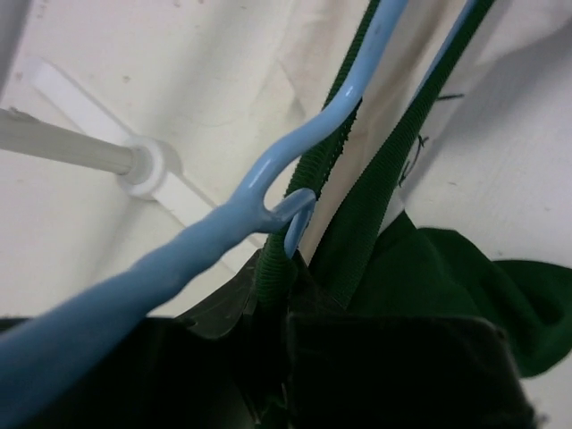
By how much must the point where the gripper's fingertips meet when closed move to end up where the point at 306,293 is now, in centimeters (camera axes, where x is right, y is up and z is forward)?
(1.1, -0.4, -5.4)

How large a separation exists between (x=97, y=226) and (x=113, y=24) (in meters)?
0.212

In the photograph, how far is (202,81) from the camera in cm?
33.0

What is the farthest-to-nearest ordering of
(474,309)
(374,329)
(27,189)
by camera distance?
(27,189), (474,309), (374,329)

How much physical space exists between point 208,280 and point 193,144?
130 millimetres

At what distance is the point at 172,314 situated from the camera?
340mm

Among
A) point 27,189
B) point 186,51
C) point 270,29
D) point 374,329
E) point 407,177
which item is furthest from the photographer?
point 27,189

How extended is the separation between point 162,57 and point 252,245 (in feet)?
0.690

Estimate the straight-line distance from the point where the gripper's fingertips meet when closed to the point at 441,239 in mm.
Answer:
167

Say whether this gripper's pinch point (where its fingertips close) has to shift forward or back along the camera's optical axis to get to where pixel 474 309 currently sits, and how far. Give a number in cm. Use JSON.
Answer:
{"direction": "forward", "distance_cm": 9.6}

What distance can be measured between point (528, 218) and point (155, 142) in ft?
1.025

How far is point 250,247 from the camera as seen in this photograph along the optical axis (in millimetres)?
299

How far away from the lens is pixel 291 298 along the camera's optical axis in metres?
0.092

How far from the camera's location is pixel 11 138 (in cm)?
20.3

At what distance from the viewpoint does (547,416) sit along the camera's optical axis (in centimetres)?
24.7

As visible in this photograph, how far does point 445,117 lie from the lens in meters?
0.267

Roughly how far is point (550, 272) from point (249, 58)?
0.967 ft

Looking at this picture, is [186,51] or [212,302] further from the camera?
[186,51]

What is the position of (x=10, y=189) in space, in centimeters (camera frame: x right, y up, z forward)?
(-32.6, 3.5, 40.4)

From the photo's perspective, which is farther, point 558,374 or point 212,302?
point 558,374

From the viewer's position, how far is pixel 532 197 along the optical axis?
25.1 centimetres

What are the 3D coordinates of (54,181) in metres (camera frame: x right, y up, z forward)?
(-0.260, 0.042, 0.384)

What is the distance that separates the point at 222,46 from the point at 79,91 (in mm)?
157

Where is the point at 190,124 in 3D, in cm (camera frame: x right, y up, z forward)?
(-9.4, 9.1, 33.4)

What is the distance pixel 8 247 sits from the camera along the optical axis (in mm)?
406

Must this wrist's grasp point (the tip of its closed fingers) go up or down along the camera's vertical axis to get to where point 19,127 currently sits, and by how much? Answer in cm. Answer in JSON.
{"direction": "up", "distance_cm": 7.1}
